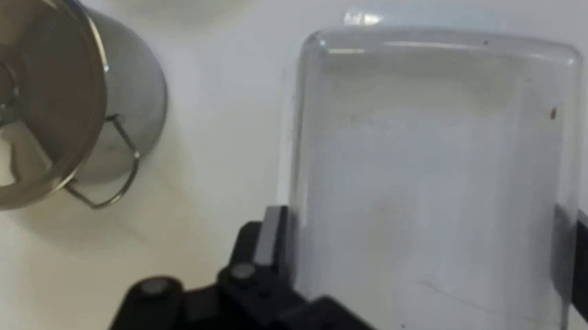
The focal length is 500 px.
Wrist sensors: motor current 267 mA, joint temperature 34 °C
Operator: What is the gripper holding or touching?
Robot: A clear plastic container
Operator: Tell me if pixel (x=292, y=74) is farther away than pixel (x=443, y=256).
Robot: Yes.
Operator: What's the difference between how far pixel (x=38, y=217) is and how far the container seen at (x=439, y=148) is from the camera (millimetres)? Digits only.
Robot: 77
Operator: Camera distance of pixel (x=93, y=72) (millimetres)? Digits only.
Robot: 203
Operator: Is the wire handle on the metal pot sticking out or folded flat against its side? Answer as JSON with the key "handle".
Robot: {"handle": "sticking out"}
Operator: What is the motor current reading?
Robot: The motor current is 267 mA.
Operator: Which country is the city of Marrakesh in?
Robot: Marrakesh is in Morocco.
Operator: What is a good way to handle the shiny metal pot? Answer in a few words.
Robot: Grip firmly and keep it level
